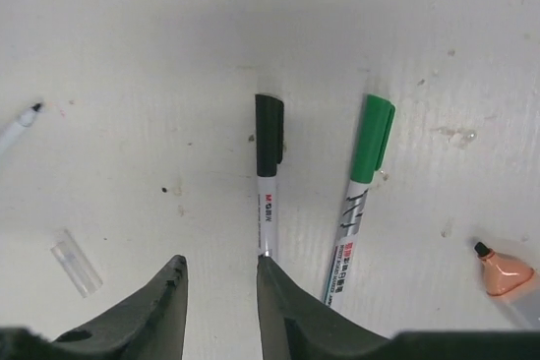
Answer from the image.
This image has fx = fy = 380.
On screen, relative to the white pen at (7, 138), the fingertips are lower.
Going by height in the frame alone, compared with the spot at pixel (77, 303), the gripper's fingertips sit higher.
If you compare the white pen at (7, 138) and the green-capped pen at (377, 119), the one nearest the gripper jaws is the green-capped pen.
